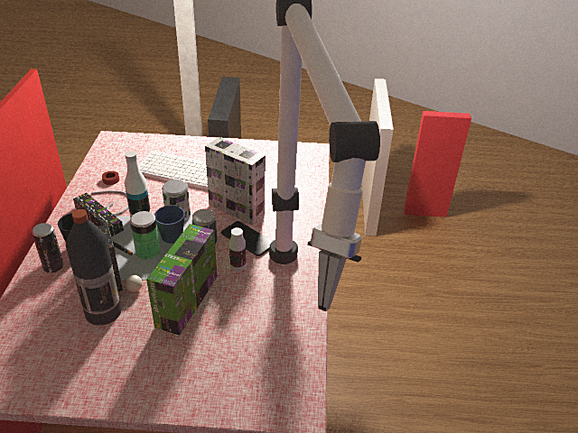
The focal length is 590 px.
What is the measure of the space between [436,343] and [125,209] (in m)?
1.520

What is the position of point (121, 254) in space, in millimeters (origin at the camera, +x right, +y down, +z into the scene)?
(-460, 105, 1623)

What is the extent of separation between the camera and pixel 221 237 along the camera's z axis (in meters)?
1.693

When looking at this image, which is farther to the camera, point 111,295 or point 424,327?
point 424,327

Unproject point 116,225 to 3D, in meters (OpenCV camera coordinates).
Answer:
(-0.487, 0.027, 1.675)

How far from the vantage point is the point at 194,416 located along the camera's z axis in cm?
124.5

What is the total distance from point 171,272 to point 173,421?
1.052 ft

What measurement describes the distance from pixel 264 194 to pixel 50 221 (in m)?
0.630

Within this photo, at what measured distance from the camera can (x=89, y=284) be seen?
134.1 cm

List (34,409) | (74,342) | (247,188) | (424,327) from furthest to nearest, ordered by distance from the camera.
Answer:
(424,327)
(247,188)
(74,342)
(34,409)

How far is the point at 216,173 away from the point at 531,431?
5.209 ft

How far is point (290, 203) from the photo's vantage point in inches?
58.83

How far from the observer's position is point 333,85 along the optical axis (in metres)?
0.954

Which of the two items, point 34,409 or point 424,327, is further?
point 424,327

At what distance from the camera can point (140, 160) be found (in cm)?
198.9

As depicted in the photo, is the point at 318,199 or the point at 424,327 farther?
the point at 424,327

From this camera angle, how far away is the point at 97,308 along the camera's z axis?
4.570 feet

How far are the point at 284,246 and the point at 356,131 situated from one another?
0.766 meters

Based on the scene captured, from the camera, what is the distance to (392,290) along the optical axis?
284.2 cm

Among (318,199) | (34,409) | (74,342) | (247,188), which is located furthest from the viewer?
(318,199)

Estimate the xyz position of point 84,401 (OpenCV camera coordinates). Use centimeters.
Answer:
(-43.7, 39.6, 126.4)

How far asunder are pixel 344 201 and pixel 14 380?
886mm

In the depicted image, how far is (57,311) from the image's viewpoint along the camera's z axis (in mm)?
1458
